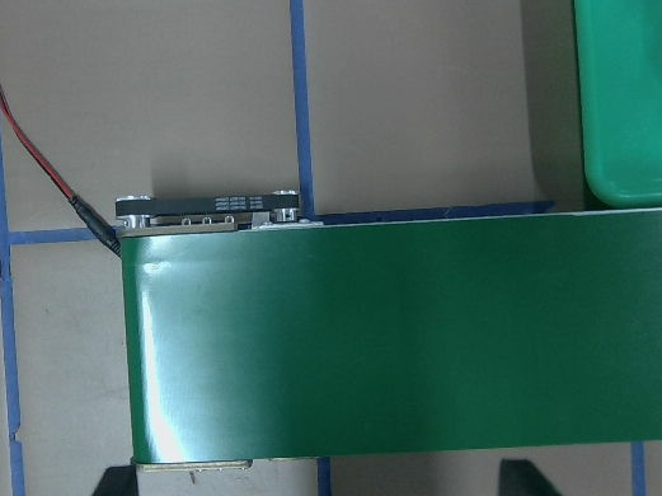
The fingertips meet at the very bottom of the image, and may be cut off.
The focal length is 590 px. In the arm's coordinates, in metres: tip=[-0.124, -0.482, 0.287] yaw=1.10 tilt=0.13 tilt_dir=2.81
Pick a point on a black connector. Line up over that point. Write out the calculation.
Black connector: pixel (99, 227)
Spot straight below the gripper: (296, 356)
Offset right in the image ≈ -0.148 m
Offset up in the image ≈ 0.092 m
Image right, in the arm's axes = (cos(yaw), sin(yaw)) = (cos(1.10), sin(1.10)) = (0.454, 0.891)
Image up, in the arm's axes = (-sin(yaw), cos(yaw)) = (-0.891, 0.454)
Move = offset right · image right + offset up · image up = -0.148 · (0.454, 0.891) + 0.092 · (-0.891, 0.454) = (-0.149, -0.090) m
New position = tip + move = (-0.124, -0.482) + (-0.149, -0.090) = (-0.273, -0.572) m
Length of the move = √((-0.149)² + (-0.090)²) = 0.174 m
Already lined up (within 0.02 m)? 0.174 ≥ 0.02, so no
